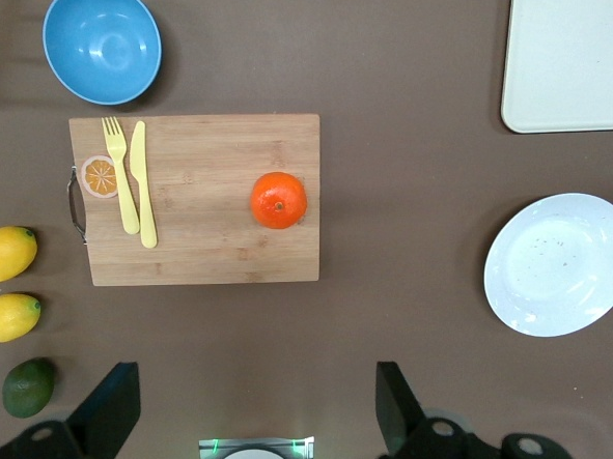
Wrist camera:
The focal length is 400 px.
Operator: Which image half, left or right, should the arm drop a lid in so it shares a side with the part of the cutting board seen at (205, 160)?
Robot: left
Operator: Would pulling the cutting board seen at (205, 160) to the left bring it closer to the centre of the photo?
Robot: no
